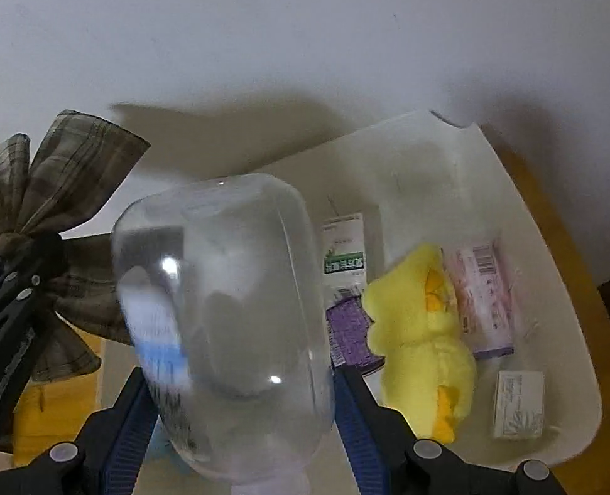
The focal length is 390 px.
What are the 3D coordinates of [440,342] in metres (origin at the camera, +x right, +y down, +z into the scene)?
(0.072, 0.048, 0.191)

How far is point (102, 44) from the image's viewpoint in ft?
0.536

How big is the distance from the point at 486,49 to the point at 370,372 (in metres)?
0.226

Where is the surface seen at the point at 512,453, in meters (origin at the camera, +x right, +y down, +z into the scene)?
(0.132, 0.121, 0.187)

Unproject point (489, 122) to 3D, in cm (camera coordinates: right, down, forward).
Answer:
(14.2, -9.4, 25.9)

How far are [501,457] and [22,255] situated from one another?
27.9cm

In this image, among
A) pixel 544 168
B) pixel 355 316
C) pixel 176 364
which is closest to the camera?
pixel 176 364

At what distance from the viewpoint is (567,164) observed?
311mm

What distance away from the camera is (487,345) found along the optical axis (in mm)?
227

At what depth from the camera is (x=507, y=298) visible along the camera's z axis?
9.20 inches

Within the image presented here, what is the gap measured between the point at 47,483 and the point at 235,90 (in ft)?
0.690

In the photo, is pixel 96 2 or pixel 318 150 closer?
pixel 96 2

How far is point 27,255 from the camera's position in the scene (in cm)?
13.6

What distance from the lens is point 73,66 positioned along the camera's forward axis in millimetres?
168

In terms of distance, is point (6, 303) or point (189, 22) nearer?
point (6, 303)

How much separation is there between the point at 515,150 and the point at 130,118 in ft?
0.965

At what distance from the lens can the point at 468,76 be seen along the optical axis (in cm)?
22.5

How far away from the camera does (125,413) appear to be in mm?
76

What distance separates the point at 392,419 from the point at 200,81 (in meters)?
0.194

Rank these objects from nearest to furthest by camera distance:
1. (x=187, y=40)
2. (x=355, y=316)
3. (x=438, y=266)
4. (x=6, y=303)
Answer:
1. (x=6, y=303)
2. (x=187, y=40)
3. (x=438, y=266)
4. (x=355, y=316)

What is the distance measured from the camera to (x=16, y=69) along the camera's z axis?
15.4 centimetres

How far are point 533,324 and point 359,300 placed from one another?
0.122m

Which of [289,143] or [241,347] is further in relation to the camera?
[289,143]
